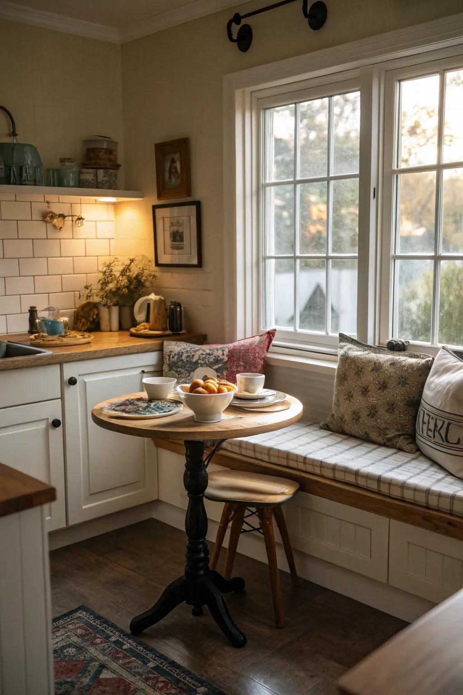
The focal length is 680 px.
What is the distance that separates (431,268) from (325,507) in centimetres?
111

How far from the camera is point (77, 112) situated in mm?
3953

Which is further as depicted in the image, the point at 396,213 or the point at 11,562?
the point at 396,213

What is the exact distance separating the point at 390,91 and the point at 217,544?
2084 millimetres

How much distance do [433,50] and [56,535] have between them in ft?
9.11

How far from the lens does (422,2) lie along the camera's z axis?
2668 millimetres

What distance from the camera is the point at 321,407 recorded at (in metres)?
3.27

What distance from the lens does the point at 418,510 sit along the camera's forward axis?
239 centimetres

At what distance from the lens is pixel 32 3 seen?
3537mm

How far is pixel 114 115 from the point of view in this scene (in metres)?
4.12

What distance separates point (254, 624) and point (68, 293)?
222cm

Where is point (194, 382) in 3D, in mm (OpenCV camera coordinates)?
(-128, 122, 2350)

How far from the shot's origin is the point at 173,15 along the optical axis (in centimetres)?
366

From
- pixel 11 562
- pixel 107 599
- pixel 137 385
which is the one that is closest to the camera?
pixel 11 562

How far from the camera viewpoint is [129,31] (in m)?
3.95

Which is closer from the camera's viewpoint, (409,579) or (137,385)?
(409,579)

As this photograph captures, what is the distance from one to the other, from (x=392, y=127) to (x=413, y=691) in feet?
8.64

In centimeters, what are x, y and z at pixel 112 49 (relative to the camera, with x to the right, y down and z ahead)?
(-71, -179, 406)

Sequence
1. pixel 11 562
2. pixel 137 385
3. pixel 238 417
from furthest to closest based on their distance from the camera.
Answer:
pixel 137 385
pixel 238 417
pixel 11 562

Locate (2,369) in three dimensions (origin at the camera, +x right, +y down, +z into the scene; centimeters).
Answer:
(-99, 10, 294)

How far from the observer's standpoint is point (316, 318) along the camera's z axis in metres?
3.40

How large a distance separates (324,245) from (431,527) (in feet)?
4.86
